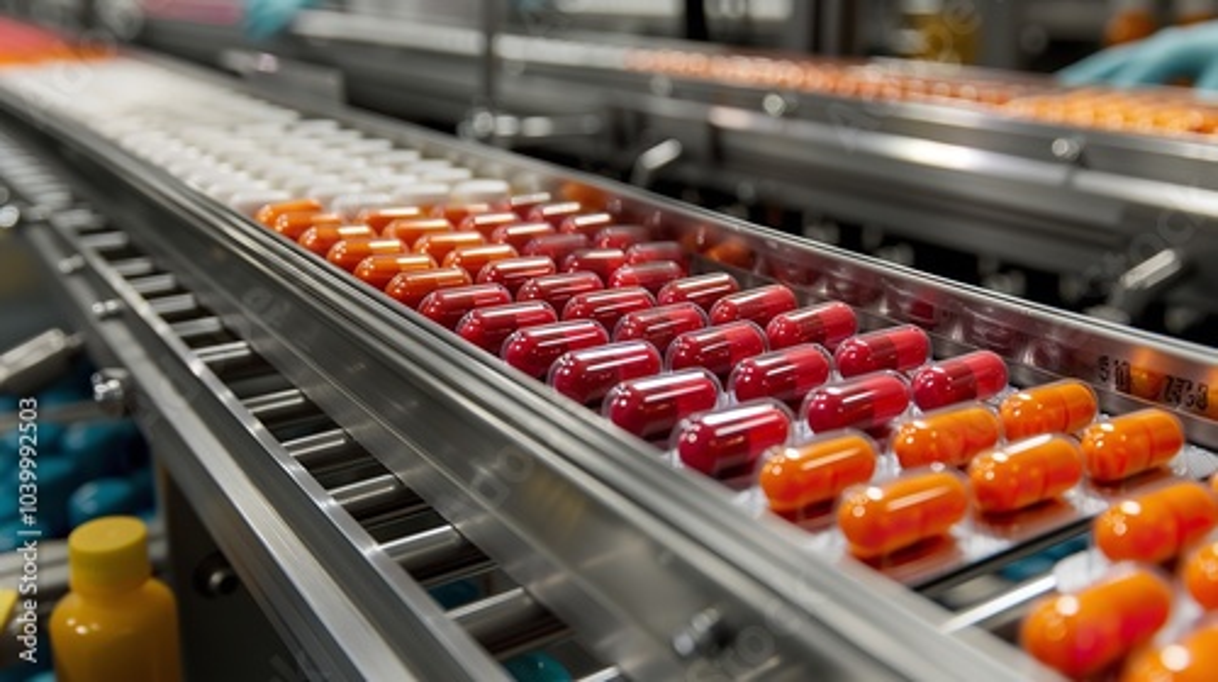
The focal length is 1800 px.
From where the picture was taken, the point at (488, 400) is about 32 centimeters away.
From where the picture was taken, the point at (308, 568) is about 34 centimeters away.
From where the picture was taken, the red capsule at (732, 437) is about 31 centimeters away.
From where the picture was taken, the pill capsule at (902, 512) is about 28 centimeters away.
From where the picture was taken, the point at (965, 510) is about 30 centimeters away.
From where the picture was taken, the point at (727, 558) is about 27 centimeters away.
